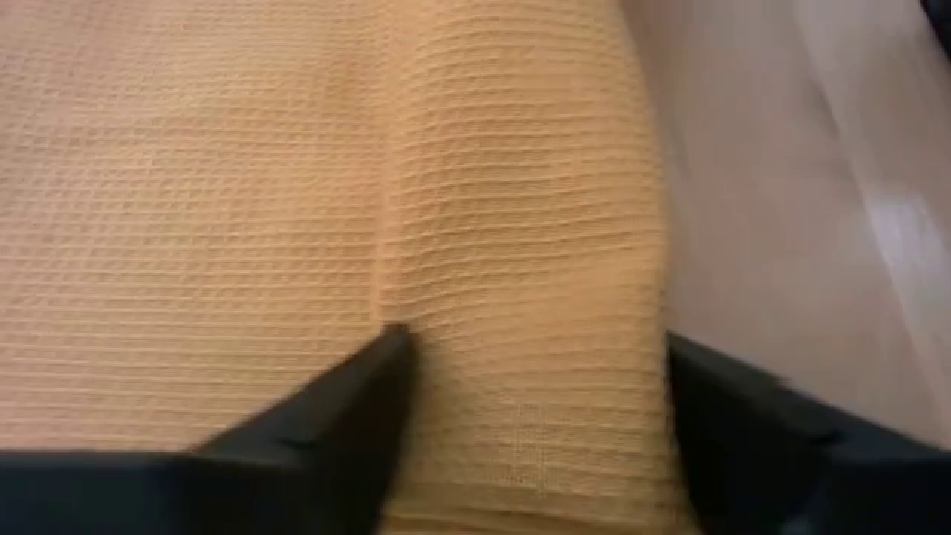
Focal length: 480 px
Give the depth of the ridge at (519, 297) relative to the camera.
1: 0.10 metres
2: 0.17 metres
3: 0.06 metres
4: 0.04 metres
1
